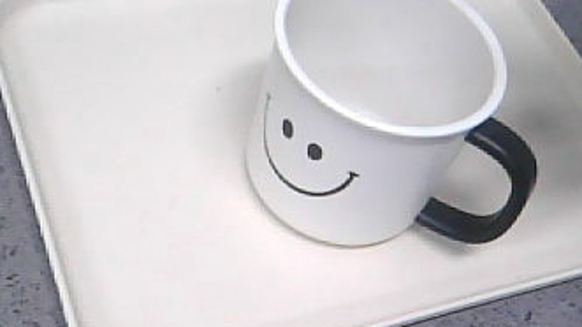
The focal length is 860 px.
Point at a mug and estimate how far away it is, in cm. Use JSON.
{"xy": [387, 69], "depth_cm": 38.5}
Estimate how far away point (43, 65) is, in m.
0.402
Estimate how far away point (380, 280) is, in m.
0.372
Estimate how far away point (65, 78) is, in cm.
40.0
